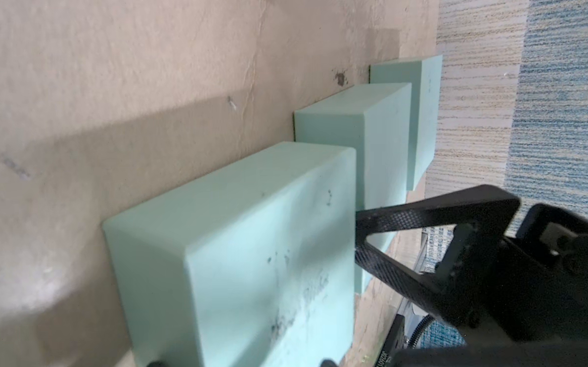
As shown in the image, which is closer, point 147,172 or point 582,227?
point 147,172

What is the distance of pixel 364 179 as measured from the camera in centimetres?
15.9

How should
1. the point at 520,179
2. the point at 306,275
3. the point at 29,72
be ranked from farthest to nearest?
the point at 520,179 → the point at 306,275 → the point at 29,72

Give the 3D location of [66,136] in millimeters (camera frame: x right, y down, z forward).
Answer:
(-55, -11, 72)

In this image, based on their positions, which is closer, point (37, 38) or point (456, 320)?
point (37, 38)

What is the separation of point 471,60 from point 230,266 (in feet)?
1.83

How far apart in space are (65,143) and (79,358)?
0.176ft

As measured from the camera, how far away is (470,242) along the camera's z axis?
0.17 metres

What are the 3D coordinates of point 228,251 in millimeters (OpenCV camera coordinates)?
(-16, 15, 79)

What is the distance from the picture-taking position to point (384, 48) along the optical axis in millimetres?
284

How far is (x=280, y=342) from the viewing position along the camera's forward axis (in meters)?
0.10

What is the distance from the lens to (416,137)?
255mm

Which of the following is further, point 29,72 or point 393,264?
point 393,264

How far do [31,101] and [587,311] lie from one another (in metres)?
0.19

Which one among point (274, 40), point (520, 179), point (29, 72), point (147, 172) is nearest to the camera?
point (29, 72)

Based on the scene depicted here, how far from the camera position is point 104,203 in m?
0.08

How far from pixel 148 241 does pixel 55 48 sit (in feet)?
0.15

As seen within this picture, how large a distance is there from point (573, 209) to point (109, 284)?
63.5 centimetres

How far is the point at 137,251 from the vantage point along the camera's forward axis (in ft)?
0.25

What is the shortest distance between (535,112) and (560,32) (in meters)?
0.10

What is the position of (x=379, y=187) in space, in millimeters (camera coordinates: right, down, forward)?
(42, 2, 180)

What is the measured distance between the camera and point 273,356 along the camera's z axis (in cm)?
10.1

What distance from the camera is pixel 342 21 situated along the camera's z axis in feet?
0.67
